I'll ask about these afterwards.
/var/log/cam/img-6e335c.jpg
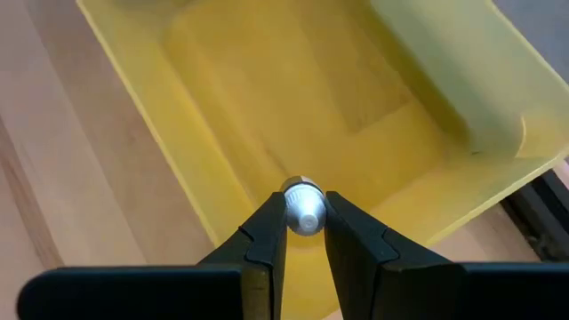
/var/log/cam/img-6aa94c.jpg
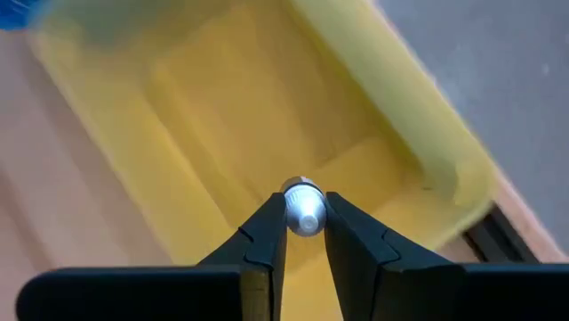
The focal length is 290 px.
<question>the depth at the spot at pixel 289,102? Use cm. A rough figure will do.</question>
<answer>Approx. 19cm.</answer>
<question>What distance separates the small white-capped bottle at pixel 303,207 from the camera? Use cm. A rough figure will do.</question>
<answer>Approx. 10cm.</answer>
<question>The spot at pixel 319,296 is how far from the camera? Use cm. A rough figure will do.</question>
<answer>Approx. 17cm.</answer>
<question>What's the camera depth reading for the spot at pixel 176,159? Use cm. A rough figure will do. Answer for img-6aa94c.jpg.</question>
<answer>Approx. 19cm.</answer>
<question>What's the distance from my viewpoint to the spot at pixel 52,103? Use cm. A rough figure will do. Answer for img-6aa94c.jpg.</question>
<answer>Approx. 20cm.</answer>
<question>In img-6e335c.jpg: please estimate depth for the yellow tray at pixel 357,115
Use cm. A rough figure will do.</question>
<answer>Approx. 17cm.</answer>
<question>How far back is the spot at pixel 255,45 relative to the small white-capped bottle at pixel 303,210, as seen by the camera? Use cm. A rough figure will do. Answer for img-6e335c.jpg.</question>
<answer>Approx. 8cm.</answer>
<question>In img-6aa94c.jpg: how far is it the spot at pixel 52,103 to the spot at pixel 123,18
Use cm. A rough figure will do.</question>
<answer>Approx. 8cm.</answer>
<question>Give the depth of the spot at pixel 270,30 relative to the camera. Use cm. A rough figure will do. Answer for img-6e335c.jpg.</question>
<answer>Approx. 18cm.</answer>
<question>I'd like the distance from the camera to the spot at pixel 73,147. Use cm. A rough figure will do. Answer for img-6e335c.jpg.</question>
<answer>Approx. 18cm.</answer>
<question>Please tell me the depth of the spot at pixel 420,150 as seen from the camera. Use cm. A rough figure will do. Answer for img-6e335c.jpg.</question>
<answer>Approx. 16cm.</answer>
